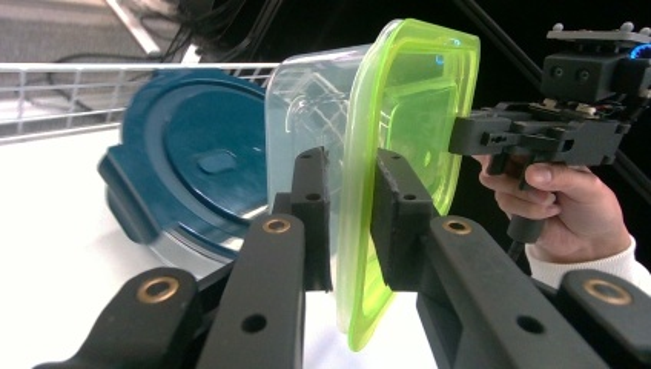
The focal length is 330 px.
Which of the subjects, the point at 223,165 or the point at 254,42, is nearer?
the point at 223,165

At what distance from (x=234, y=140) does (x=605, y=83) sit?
250 millimetres

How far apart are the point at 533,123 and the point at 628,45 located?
0.269 ft

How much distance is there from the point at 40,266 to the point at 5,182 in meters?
0.06

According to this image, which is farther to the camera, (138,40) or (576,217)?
(138,40)

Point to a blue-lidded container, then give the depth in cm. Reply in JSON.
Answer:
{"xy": [200, 162], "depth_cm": 18.0}

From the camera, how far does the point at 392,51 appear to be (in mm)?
96

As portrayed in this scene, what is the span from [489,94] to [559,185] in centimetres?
103.0

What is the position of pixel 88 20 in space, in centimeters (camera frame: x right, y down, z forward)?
(-107.9, -74.5, 150.2)

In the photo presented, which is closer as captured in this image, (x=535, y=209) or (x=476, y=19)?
(x=535, y=209)

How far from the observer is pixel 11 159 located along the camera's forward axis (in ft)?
0.65

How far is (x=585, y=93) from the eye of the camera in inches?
9.09

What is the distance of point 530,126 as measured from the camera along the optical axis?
0.697 feet

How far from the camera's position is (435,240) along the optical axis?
73 millimetres

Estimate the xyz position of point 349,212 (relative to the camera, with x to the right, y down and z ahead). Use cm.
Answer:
(0.7, 0.8, 10.1)

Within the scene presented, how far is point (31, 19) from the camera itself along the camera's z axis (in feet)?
4.33

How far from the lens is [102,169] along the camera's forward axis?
0.16m

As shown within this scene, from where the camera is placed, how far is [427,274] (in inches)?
3.11
